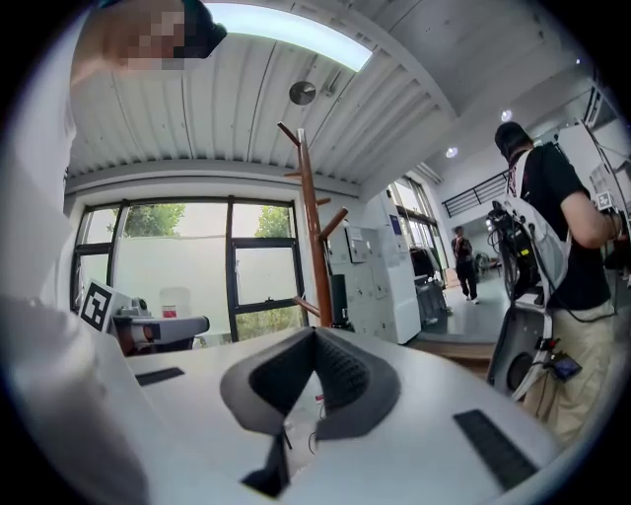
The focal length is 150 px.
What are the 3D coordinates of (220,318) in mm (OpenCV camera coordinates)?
(-1151, 774, 1517)

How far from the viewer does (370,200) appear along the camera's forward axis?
275.5 centimetres

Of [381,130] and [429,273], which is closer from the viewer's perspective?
[381,130]

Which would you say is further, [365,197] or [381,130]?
[365,197]

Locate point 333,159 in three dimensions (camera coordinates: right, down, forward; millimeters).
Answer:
(242, -1349, 1924)

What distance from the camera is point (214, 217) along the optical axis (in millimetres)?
1771

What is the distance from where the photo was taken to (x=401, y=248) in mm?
2821

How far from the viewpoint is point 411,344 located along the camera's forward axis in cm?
162.9

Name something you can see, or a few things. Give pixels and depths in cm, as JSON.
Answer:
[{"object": "umbrella", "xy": [339, 299], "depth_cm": 26.5}]

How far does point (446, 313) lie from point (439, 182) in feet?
18.324

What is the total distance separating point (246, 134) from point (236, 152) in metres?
0.309

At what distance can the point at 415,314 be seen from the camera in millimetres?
1843

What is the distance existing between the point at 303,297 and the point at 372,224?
1.753m

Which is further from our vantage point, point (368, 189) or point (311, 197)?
point (368, 189)

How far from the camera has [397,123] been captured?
1.355 m

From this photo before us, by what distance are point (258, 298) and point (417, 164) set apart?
2.801m

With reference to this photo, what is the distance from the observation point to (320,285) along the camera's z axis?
31.4 centimetres

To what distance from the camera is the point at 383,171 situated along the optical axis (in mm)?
2096
